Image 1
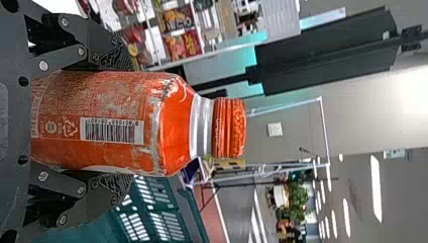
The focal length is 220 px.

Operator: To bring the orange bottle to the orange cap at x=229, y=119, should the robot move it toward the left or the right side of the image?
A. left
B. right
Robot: B.
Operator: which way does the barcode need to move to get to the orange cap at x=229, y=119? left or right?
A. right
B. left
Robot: A.
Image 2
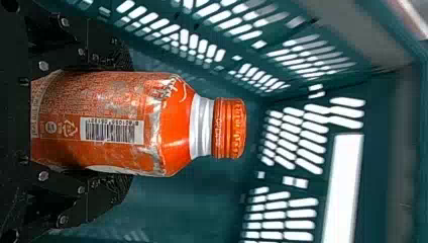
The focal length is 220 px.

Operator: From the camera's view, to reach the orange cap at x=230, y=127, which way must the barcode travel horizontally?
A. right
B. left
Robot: A.
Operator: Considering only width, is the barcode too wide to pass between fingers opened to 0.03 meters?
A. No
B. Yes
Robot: A.
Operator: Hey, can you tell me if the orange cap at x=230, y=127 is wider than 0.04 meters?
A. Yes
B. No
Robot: B.
